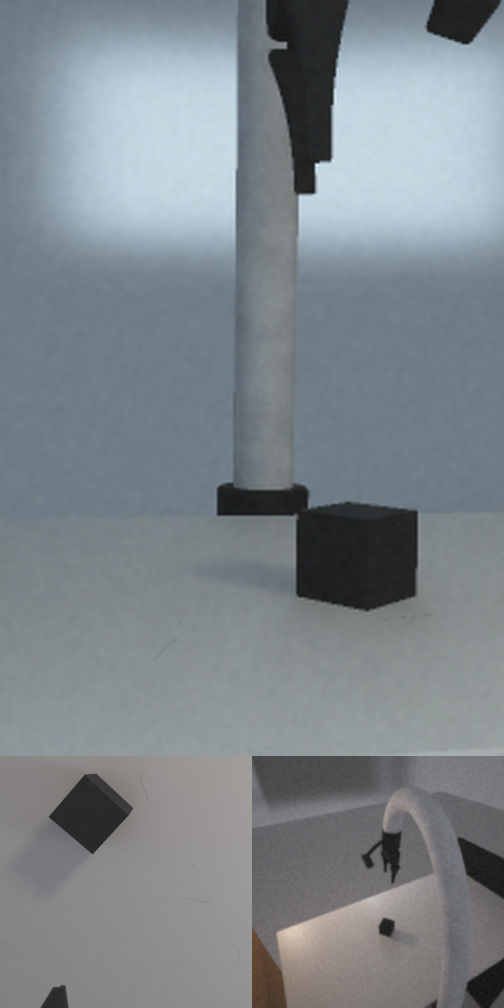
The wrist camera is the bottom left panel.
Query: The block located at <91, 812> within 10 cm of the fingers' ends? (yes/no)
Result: No
